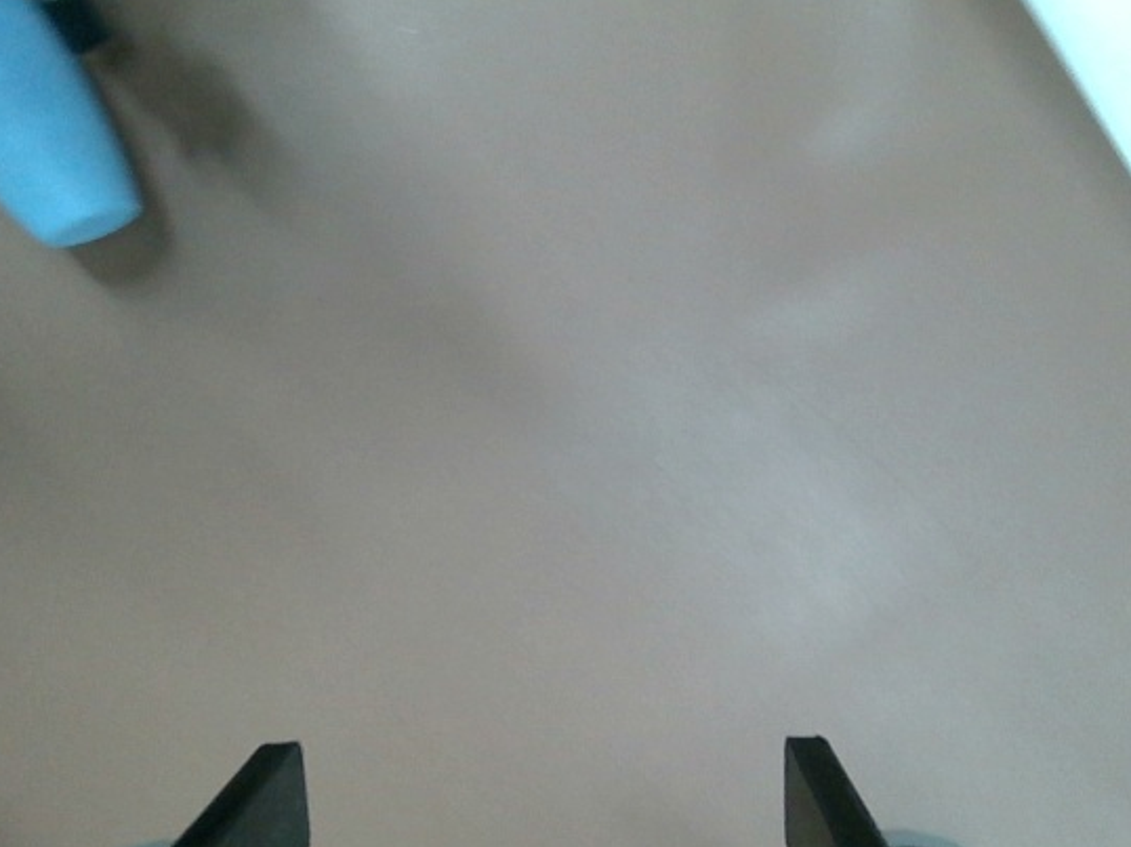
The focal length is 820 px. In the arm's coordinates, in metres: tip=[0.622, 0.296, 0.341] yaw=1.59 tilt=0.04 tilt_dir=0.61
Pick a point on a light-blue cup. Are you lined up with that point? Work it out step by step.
Light-blue cup: at (13, 104)
Going straight down, the gripper lands at: (565, 472)
Gap right in the picture ~ -0.263 m
Gap up in the picture ~ 0.198 m
Picture right, in the arm's axes = (cos(yaw), sin(yaw)) = (cos(1.59), sin(1.59)) = (-0.019, 1.000)
Picture up, in the arm's axes = (-sin(yaw), cos(yaw)) = (-1.000, -0.019)
Move = gap right * picture right + gap up * picture up = -0.263 * (-0.019, 1.000) + 0.198 * (-1.000, -0.019) = (-0.193, -0.267) m
Target = tip + move = (0.622, 0.296) + (-0.193, -0.267) = (0.429, 0.029) m
Distance to move = sqrt((-0.193)**2 + (-0.267)**2) = 0.329 m
Lined up (within 0.02 m)? 0.329 >= 0.02, so no
